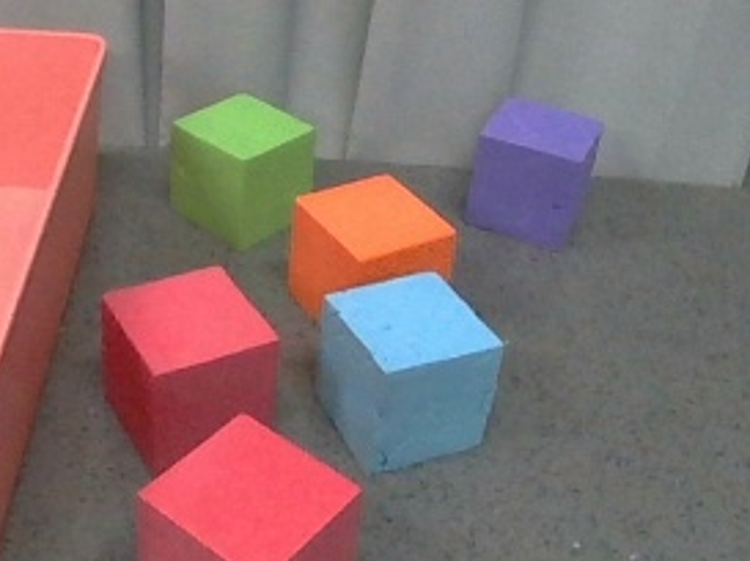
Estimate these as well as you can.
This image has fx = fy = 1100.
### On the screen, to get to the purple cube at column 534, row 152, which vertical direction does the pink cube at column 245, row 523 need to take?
up

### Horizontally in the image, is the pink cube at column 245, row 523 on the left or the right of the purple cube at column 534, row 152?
left

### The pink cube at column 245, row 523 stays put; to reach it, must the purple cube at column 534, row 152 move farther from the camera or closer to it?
closer

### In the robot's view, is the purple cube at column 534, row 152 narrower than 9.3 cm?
yes

